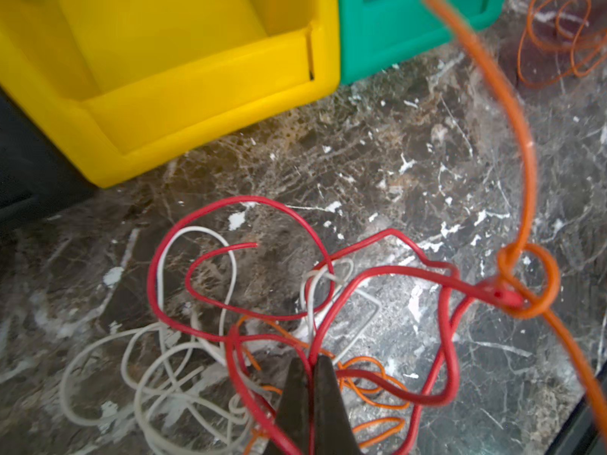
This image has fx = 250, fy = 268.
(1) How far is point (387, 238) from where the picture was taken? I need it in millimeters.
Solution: 156 mm.
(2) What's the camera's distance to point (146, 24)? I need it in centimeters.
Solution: 14.4 cm.
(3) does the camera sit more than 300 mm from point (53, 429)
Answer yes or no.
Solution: No.
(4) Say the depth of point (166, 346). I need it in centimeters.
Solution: 12.7 cm.
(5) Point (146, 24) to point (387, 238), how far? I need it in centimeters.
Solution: 17.9 cm.
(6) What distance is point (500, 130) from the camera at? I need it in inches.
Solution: 7.2 in.
